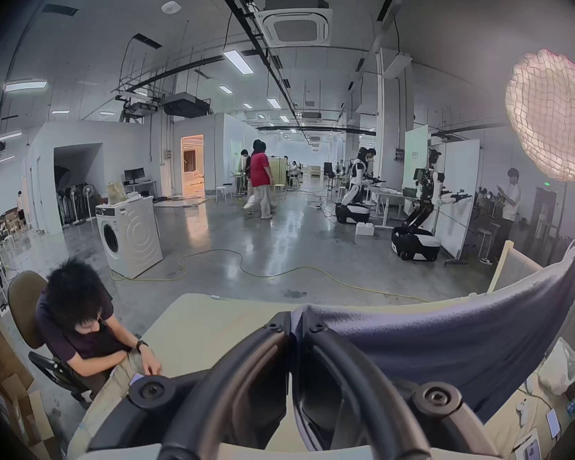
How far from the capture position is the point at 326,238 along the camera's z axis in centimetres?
316.7

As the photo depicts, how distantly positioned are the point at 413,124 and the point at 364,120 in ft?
6.342

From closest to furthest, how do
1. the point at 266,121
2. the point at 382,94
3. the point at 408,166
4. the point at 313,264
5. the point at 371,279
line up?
the point at 371,279
the point at 313,264
the point at 408,166
the point at 382,94
the point at 266,121

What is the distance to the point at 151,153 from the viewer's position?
18.133 feet

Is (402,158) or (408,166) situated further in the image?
(402,158)

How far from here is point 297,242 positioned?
301.9 centimetres

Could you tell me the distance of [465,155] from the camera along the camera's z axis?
190.2 centimetres

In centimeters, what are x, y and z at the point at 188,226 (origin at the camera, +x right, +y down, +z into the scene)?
(-196.7, -6.7, 365.1)

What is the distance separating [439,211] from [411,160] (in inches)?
50.46

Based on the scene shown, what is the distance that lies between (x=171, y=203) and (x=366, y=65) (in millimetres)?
7315

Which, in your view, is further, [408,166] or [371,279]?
[408,166]

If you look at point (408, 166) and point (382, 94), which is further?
point (382, 94)

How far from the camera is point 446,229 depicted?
8.251 feet

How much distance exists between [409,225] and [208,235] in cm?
314.8

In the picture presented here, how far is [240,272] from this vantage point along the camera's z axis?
2160 mm

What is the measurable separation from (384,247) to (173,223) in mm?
4110

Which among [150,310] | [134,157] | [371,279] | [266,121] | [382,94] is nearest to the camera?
[150,310]

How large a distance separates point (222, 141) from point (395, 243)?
5.918 m

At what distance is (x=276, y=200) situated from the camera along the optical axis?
18.999 ft

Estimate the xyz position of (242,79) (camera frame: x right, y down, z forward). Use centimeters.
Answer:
(-152.2, -486.9, 510.4)

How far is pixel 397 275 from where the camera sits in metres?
2.035

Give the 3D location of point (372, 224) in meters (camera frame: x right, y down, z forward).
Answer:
(1.563, -0.108, 3.410)

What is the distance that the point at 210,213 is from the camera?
4523mm
